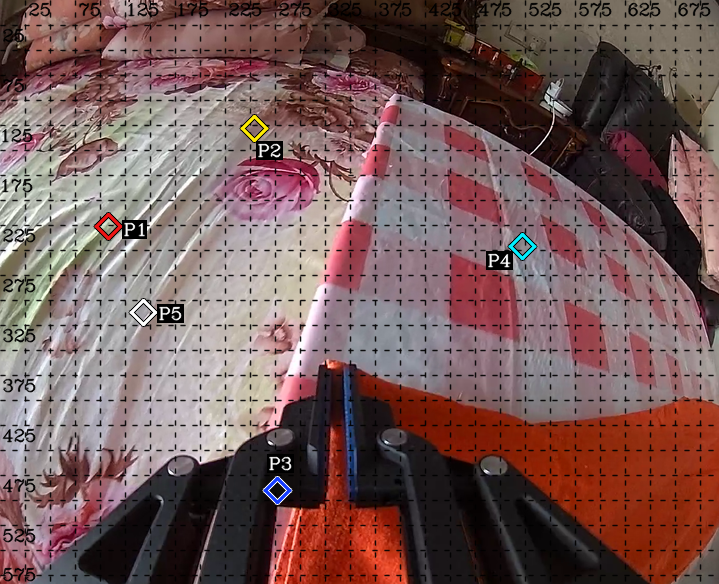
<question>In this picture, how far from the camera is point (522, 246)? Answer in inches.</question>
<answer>Approx. 10.4 in</answer>
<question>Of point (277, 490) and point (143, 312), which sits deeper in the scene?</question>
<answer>Point (143, 312)</answer>
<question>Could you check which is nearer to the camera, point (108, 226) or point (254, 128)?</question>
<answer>Point (108, 226)</answer>
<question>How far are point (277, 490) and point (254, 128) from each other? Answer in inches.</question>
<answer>Approx. 21.3 in</answer>
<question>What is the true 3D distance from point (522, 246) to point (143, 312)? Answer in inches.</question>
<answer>Approx. 14.3 in</answer>
